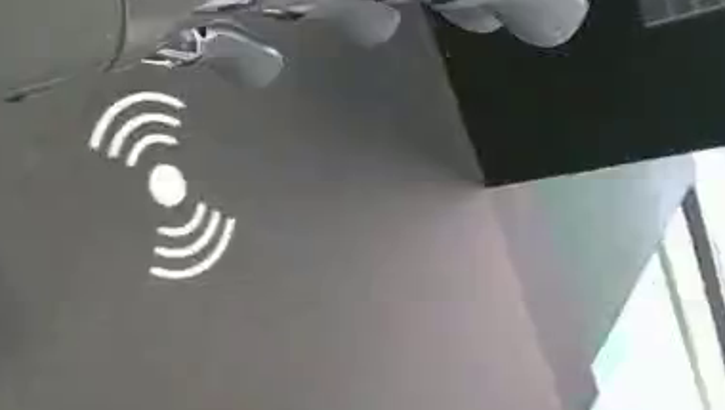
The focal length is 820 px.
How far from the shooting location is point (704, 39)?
32.0 cm

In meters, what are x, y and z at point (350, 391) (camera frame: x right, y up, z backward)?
(-0.005, -0.070, -0.305)

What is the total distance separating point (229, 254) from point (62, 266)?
6.1 centimetres

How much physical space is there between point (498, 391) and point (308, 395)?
0.444 feet

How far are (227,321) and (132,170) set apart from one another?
0.188ft

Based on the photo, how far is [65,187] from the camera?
0.226 meters

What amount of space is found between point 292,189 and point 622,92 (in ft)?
0.492

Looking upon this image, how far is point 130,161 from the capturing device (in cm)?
24.4

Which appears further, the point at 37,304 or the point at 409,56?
the point at 409,56

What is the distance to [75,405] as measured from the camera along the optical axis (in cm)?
21.7

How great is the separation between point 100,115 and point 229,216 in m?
0.055

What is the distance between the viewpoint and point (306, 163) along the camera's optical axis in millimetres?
305

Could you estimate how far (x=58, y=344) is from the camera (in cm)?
21.6

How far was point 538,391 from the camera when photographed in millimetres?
420

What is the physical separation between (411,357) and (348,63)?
0.404 feet

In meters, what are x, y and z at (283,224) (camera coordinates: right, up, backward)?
(-0.028, -0.007, -0.290)

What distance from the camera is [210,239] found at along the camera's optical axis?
264 millimetres

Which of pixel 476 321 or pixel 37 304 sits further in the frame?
pixel 476 321

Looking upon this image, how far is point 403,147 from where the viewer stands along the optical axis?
35.6cm

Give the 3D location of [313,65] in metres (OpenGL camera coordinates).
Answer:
(-0.019, 0.053, -0.318)
